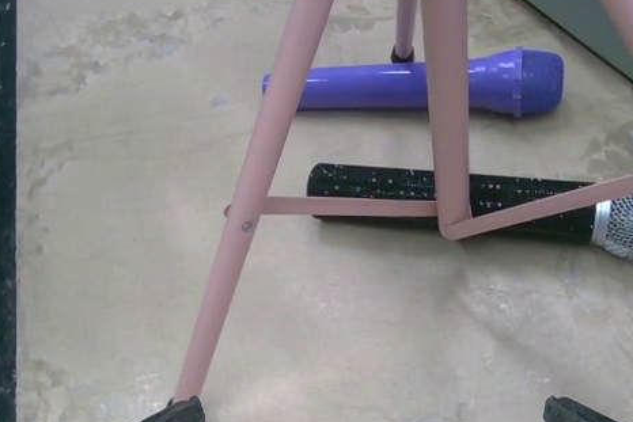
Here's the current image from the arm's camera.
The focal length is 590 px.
If a plate must go to the left of both the purple microphone at (514, 76) and the black silver-headed microphone at (629, 225) in the image, which one must it go beside, the black silver-headed microphone at (629, 225) or the purple microphone at (514, 76)?
[A] the black silver-headed microphone [B] the purple microphone
B
To push the black silver-headed microphone at (629, 225) toward the gripper, which side of it should your hand go on, right or left, as seen from the camera?
[A] right [B] left
A
